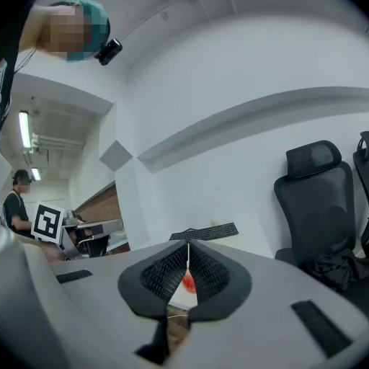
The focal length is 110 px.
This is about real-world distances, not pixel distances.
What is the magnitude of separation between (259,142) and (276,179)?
263 millimetres

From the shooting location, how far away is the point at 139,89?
95.2 centimetres

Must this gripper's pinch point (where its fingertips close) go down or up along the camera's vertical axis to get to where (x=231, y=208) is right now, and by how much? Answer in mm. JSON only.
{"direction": "down", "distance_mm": 111}

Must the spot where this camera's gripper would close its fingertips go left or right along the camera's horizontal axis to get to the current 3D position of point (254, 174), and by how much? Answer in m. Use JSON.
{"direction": "right", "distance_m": 0.461}

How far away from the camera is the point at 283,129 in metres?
0.517

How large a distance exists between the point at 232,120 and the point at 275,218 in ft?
2.412

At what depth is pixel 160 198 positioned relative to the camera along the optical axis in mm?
1023

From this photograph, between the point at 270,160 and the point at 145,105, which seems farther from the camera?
the point at 145,105

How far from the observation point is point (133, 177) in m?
0.938

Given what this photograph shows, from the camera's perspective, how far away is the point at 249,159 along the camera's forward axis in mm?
644

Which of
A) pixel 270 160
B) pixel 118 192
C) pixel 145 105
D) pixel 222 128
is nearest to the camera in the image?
pixel 270 160

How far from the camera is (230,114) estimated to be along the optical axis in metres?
0.602

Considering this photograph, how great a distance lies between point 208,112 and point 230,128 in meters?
0.203

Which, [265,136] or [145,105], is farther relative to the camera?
[145,105]

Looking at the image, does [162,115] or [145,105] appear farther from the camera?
[145,105]

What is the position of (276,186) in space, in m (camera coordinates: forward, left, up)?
(0.523, -0.544, -0.010)

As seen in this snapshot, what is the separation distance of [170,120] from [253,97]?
1.912 ft

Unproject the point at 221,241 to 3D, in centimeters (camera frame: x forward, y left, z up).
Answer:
(53.7, -20.2, -31.4)

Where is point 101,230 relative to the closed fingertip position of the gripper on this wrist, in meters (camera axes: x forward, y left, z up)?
(0.066, 0.158, -0.035)

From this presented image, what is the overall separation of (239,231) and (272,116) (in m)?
0.796

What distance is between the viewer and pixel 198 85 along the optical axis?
2.077 ft

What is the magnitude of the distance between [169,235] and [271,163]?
910 mm

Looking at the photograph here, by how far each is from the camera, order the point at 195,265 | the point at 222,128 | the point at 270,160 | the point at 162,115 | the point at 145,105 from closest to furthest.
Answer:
the point at 195,265 < the point at 270,160 < the point at 222,128 < the point at 162,115 < the point at 145,105

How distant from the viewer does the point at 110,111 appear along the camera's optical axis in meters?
0.931

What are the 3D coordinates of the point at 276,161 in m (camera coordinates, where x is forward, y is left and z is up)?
(0.557, -0.587, 0.146)

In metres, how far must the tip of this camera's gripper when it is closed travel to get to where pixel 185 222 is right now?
0.839

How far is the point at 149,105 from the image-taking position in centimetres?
87.3
